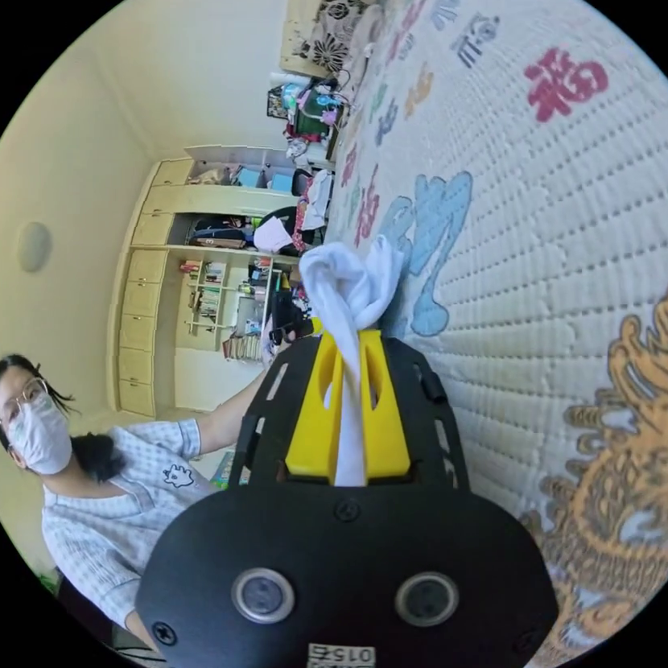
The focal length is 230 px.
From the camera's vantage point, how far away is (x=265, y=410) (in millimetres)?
75

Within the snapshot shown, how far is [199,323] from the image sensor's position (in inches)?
113.25

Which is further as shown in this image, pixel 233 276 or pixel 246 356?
pixel 233 276

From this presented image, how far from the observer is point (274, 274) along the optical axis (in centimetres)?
276.5

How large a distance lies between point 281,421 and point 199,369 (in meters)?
3.46

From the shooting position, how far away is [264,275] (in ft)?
9.15

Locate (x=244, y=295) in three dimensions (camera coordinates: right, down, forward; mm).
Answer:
(-1246, -527, 2984)

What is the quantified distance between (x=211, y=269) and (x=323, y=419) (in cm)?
345.7

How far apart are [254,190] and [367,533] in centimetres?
334.2

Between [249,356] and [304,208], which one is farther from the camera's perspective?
[249,356]

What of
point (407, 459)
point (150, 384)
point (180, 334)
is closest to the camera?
point (407, 459)

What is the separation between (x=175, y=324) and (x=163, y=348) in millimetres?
392

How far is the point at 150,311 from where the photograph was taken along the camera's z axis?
7.601 ft

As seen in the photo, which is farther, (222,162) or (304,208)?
(222,162)

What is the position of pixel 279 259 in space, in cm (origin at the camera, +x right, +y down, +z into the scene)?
(-67.1, -90.9, 265.1)

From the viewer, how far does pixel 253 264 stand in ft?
9.38

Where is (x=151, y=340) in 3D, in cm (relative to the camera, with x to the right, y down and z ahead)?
(-230.6, 8.5, 233.1)

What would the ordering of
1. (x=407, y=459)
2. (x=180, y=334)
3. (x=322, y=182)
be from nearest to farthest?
(x=407, y=459)
(x=322, y=182)
(x=180, y=334)

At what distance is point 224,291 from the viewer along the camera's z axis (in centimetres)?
295.2

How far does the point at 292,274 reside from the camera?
2724 millimetres

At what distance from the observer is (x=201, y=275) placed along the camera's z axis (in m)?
2.84

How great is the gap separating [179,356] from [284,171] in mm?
3106

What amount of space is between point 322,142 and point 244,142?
1263 mm
